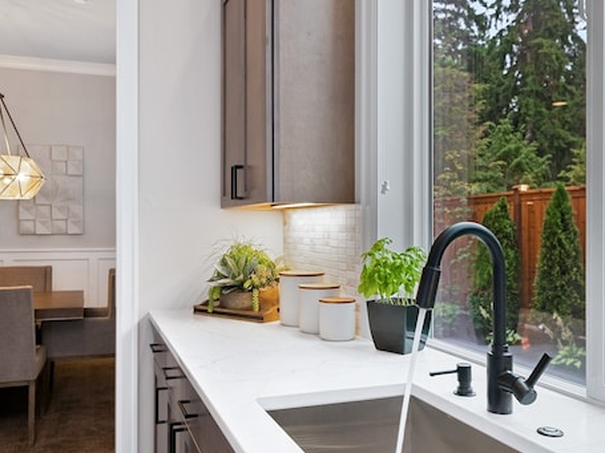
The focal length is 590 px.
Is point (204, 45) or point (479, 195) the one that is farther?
point (204, 45)

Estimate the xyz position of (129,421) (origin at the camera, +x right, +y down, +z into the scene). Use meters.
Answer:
(-0.71, 0.81, 2.42)

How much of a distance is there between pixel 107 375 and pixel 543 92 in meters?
4.26

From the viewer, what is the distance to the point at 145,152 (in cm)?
245

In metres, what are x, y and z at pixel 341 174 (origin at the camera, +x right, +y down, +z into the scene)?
(0.13, -0.18, 2.07)

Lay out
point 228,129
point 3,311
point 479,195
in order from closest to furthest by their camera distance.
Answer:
point 479,195 → point 228,129 → point 3,311

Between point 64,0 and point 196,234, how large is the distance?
2.39m

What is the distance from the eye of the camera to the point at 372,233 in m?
2.00

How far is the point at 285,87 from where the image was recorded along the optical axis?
6.50 feet

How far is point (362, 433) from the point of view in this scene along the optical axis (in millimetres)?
1336

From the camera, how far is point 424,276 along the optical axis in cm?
103

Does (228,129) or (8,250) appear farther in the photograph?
(8,250)

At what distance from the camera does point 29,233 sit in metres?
5.27

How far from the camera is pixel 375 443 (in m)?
1.35

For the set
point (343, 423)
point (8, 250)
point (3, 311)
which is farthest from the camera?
point (8, 250)

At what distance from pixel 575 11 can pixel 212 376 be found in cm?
121

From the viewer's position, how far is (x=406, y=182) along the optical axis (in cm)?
204

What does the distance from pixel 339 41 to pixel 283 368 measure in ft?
3.84

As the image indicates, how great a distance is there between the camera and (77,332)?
3.96 metres

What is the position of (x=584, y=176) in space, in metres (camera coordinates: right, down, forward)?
(0.64, -0.11, 1.37)

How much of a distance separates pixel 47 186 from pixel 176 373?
4119 mm

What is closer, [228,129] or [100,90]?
[228,129]

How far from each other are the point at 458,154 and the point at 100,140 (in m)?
4.43
